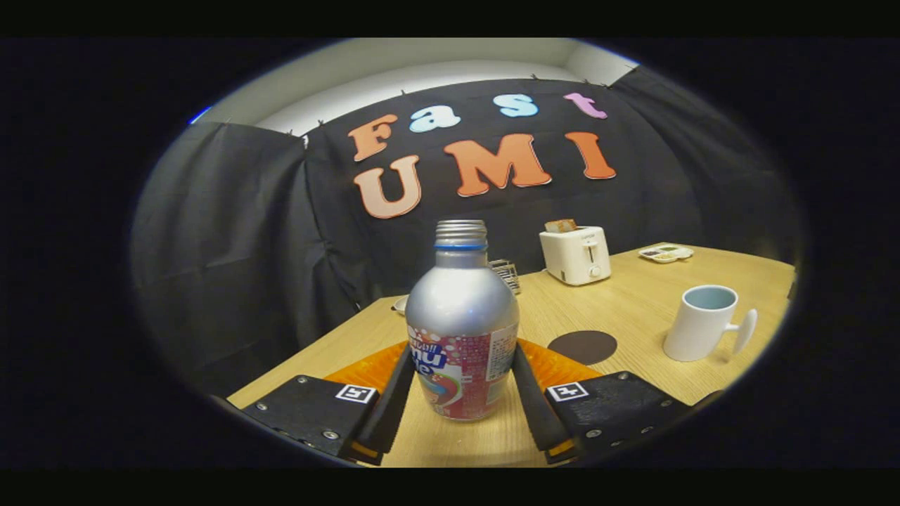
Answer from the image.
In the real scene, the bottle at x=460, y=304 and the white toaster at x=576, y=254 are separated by 444 millimetres, point to point.
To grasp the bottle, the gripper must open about 57 millimetres.
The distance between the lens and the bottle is 103 millimetres.
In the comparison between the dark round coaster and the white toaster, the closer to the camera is the dark round coaster.
